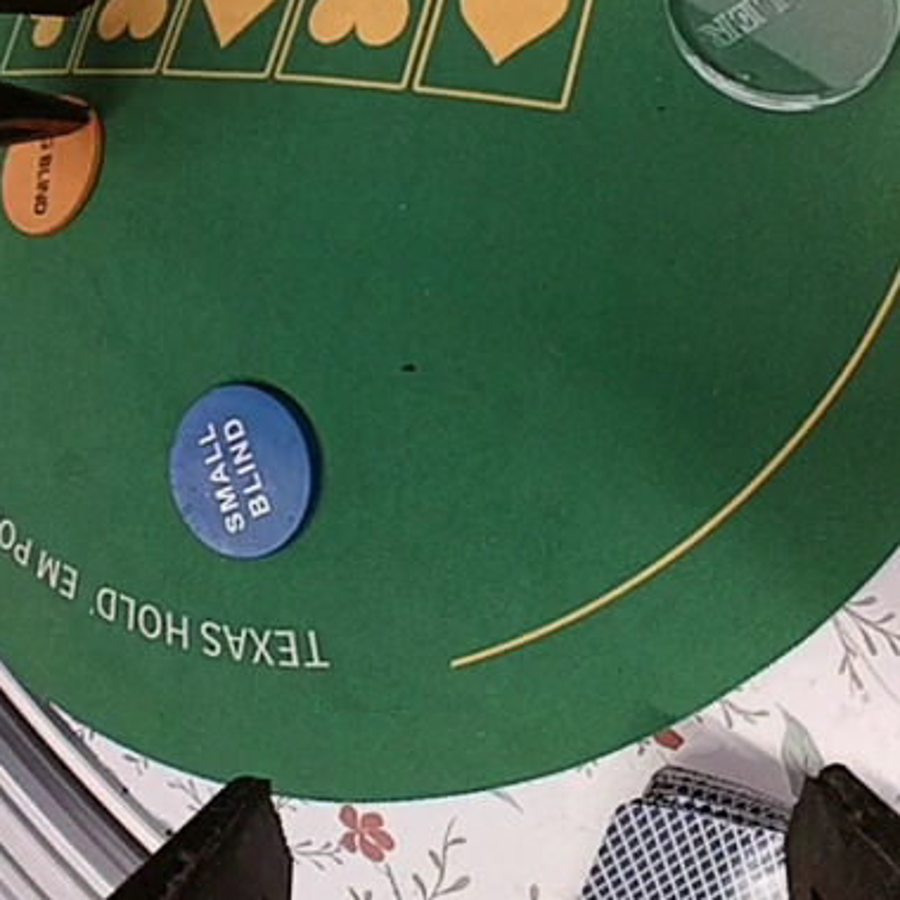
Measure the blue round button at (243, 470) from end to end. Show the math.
Actual size: about 4.7 cm
Edge pixels: (243, 387), (243, 557)
Apparent size = 557 - 387 = 170 px
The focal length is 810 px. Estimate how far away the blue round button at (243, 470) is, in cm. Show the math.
Distance from the camera = focal length * actual size / apparent size = 810 * 4.7 / 170 = 22.4 cm
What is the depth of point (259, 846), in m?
0.09
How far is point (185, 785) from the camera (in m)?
0.22
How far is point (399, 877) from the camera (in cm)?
20.7
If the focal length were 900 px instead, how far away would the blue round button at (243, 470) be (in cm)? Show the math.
Distance from the camera = focal length * actual size / apparent size = 900 * 4.7 / 170 = 24.9 cm
